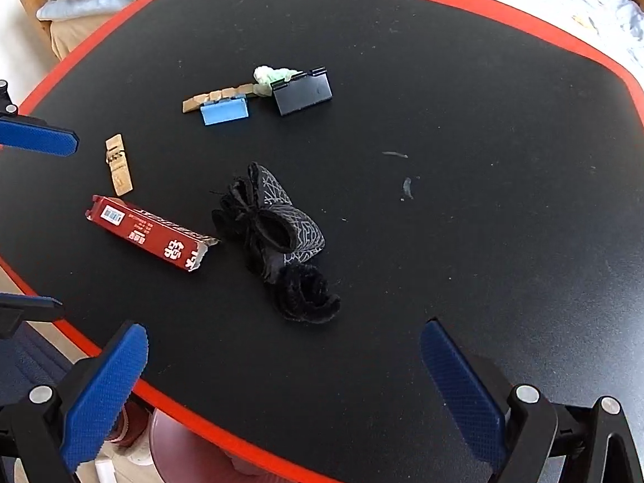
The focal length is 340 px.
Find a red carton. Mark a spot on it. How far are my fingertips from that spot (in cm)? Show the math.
Where the fingertips would meet: at (284, 323), depth ~ 12.9 cm
Red carton: at (150, 231), depth ~ 17.7 cm
Ahead = object depth - fingertip depth = 17.7 - 12.9 = 4.8 cm
Right of the fingertips ~ -7.2 cm
Down from the fingertips ~ -3.5 cm
Straight-line distance = sqrt(ahead**2 + right**2 + down**2) = sqrt(4.8**2 + (-7.2)**2 + (-3.5)**2) = 9.3 cm
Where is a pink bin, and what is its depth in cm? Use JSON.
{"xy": [220, 474], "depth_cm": 43.4}
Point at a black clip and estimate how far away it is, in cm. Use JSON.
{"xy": [301, 93], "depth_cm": 21.8}
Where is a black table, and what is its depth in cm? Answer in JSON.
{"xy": [476, 90], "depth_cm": 22.2}
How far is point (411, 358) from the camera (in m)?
0.144
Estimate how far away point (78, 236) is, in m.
0.201
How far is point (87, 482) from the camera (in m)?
0.482
